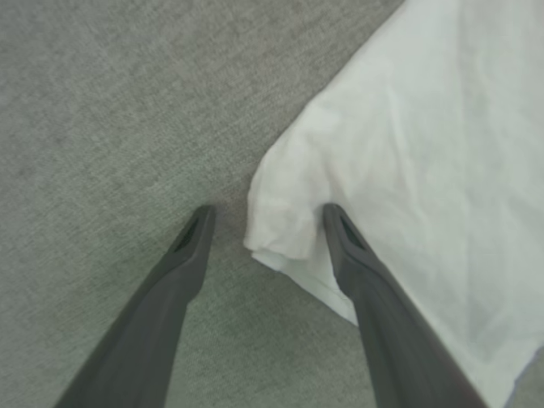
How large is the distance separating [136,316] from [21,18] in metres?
0.10

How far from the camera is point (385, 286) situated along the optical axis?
0.240ft

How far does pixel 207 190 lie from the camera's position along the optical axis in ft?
0.33

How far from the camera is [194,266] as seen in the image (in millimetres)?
79

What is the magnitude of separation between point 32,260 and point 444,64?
0.547 ft

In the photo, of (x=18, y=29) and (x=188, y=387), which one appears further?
(x=188, y=387)

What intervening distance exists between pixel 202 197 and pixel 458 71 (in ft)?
0.33

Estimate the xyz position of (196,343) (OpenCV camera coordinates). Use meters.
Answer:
(-0.029, 0.054, 0.108)

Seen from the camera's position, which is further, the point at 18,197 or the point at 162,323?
the point at 18,197

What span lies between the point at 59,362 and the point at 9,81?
10.8cm

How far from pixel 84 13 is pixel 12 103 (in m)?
0.04

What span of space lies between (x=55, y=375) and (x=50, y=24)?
0.13 meters

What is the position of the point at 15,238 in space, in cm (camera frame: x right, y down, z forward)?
(-9.5, 1.3, 9.6)

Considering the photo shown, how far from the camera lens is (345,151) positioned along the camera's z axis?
10.0 centimetres

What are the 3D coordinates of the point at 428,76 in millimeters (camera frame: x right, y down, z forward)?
(55, -45, 97)

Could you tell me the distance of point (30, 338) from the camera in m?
0.10

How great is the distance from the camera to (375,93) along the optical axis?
9.7 centimetres

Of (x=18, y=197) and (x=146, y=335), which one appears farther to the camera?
(x=18, y=197)

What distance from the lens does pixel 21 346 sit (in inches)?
4.09

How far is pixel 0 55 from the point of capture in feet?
0.27

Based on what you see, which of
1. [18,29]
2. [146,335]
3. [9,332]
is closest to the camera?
[146,335]

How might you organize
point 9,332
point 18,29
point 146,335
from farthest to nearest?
point 9,332
point 18,29
point 146,335

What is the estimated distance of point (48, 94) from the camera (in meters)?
0.09
